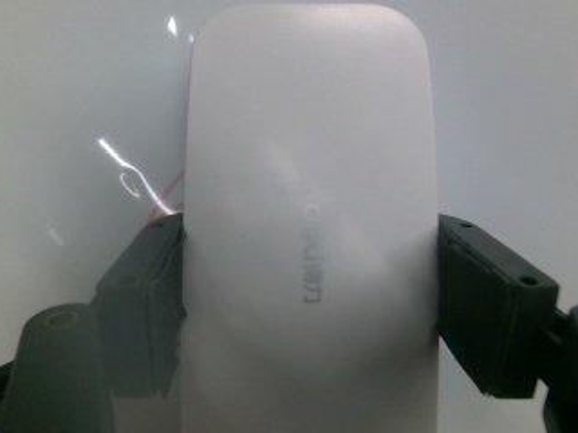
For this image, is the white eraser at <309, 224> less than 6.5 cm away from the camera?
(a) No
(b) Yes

(a) No

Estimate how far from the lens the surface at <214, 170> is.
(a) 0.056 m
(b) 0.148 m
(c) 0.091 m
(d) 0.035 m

(c) 0.091 m

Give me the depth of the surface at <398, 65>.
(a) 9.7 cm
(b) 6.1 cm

(a) 9.7 cm

